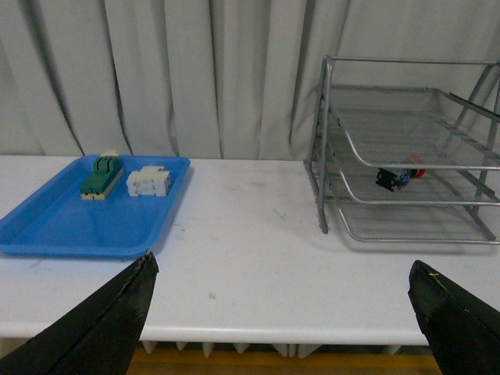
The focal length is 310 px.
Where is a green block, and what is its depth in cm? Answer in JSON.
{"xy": [101, 178], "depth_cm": 63.0}
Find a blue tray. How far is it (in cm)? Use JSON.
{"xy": [70, 226], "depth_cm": 54.4}
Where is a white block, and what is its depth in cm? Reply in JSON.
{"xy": [149, 181], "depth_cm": 61.5}
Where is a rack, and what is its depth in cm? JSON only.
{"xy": [324, 156], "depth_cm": 54.9}
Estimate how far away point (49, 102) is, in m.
0.689
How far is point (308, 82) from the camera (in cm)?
65.5
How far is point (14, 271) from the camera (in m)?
0.453
